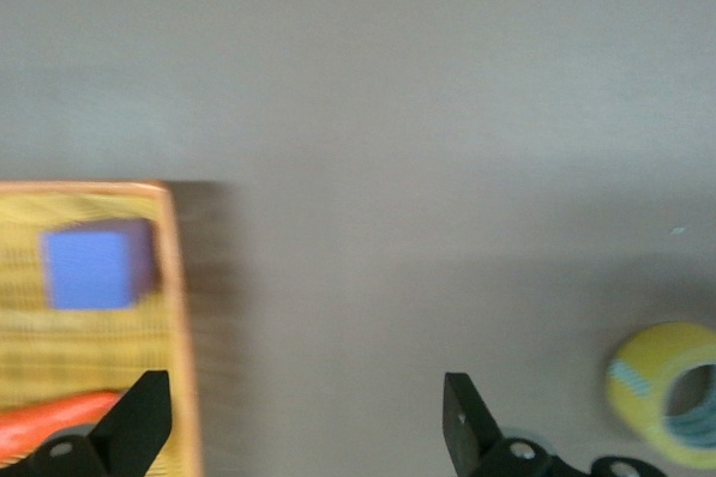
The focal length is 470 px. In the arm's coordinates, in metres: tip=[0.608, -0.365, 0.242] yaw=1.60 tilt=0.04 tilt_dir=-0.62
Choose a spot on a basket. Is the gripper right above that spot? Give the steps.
Basket: pixel (18, 351)
Where the gripper would land: (330, 261)
Gap right in the picture ≈ -0.292 m
Gap up in the picture ≈ -0.080 m
Picture right, in the arm's axes = (cos(yaw), sin(yaw)) = (cos(1.60), sin(1.60)) = (-0.029, 1.000)
Picture up, in the arm's axes = (-sin(yaw), cos(yaw)) = (-1.000, -0.029)
Move = gap right × picture right + gap up × picture up = -0.292 × (-0.029, 1.000) + (-0.080) × (-1.000, -0.029) = (0.088, -0.290) m
Goal = tip + move = (0.608, -0.365) + (0.088, -0.290) = (0.696, -0.655) m
Length of the move = √(0.088² + (-0.290)²) = 0.303 m
Lined up (within 0.02 m)? 0.303 ≥ 0.02, so no
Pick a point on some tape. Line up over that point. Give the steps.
Tape: pixel (648, 366)
Where the gripper would land: (330, 261)
Gap right in the picture ≈ 0.259 m
Gap up in the picture ≈ -0.083 m
Picture right, in the arm's axes = (cos(yaw), sin(yaw)) = (cos(1.60), sin(1.60)) = (-0.029, 1.000)
Picture up, in the arm's axes = (-sin(yaw), cos(yaw)) = (-1.000, -0.029)
Move = gap right × picture right + gap up × picture up = 0.259 × (-0.029, 1.000) + (-0.083) × (-1.000, -0.029) = (0.075, 0.261) m
Goal = tip + move = (0.608, -0.365) + (0.075, 0.261) = (0.683, -0.104) m
Length of the move = √(0.075² + 0.261²) = 0.272 m
Lined up before moving (within 0.02 m)? 0.272 ≥ 0.02, so no
